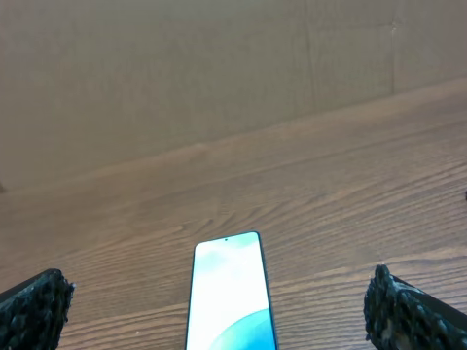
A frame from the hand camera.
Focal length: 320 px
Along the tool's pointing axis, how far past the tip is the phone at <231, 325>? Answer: 11.0cm
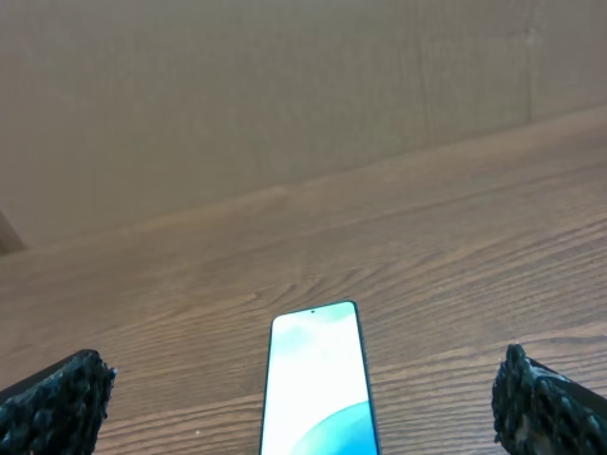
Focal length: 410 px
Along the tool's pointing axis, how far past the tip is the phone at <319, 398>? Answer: 12.8cm
